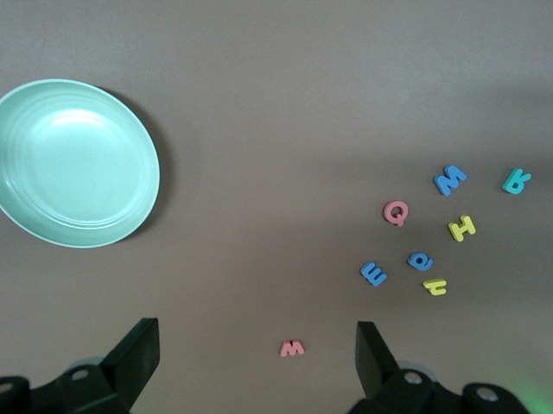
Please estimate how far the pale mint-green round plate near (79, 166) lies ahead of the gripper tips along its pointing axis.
Around 10.0 inches forward.

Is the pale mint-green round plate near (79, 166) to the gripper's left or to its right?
I'd say left.

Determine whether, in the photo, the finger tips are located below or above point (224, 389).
In the photo, the finger tips are above point (224, 389).

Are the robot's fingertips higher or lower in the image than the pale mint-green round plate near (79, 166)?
The robot's fingertips are lower in the image.

